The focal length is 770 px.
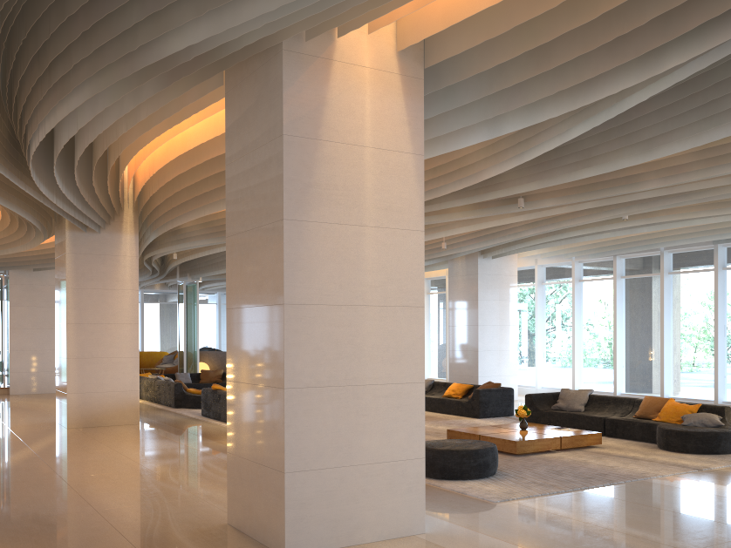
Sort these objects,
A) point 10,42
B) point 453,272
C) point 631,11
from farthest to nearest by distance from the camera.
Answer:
1. point 453,272
2. point 10,42
3. point 631,11

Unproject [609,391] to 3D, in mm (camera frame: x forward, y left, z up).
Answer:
(18251, -5904, -2839)

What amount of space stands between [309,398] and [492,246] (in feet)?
41.2

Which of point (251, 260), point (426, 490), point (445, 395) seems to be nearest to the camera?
point (251, 260)

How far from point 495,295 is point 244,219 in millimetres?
13117

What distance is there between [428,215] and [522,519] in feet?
22.4

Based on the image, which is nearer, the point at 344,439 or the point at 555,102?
the point at 344,439

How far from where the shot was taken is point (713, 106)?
23.2 ft

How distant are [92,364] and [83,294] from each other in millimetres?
1281

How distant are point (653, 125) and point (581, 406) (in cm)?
642

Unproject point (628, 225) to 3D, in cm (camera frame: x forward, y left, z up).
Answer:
(1317, -453, 85)

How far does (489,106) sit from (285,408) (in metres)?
3.29

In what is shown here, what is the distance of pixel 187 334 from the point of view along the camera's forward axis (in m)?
26.1

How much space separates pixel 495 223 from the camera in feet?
43.4

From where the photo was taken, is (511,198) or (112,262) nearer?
(511,198)

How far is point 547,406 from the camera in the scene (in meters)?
13.4

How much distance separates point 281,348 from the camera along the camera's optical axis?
5.77 meters

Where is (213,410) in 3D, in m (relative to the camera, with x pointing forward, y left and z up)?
(15.05, 2.95, -2.66)

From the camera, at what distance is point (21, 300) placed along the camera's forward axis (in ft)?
74.3

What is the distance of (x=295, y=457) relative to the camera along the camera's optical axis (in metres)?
5.71

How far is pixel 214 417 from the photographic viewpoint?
15020 millimetres

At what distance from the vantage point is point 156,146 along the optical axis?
10103 mm
